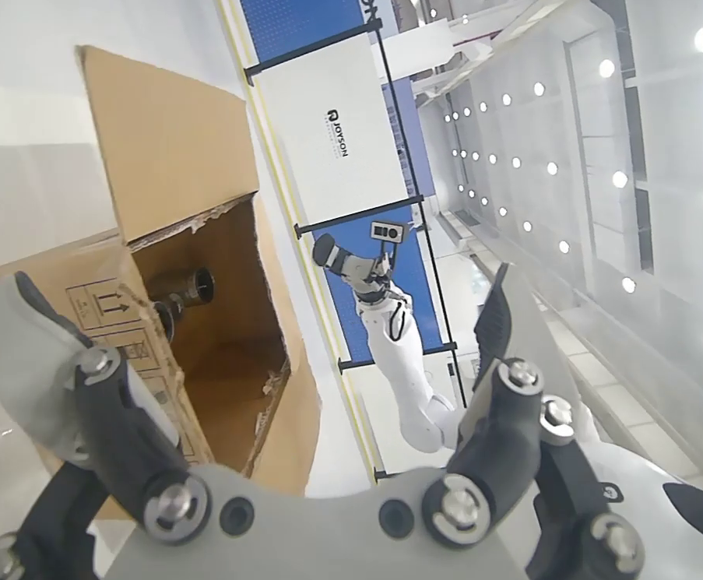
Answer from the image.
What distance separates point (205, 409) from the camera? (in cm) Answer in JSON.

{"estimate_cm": 44.0}

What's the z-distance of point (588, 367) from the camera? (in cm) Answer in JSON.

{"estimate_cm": 588.3}

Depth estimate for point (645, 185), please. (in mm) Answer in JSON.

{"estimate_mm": 4735}

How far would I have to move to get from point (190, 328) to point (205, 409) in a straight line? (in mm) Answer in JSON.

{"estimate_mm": 144}

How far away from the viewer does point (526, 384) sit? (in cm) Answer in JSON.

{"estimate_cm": 7.9}

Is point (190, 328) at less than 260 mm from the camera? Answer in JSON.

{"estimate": false}

